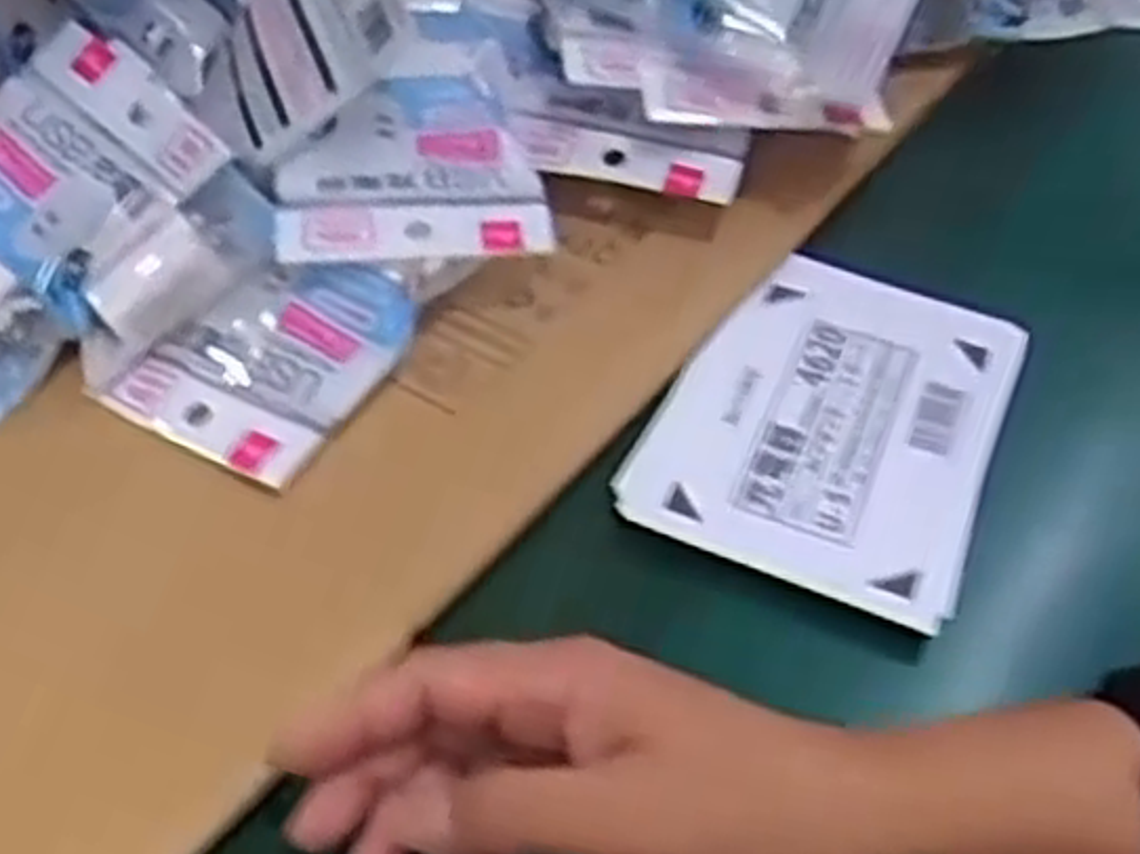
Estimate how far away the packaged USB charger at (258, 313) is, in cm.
52.0
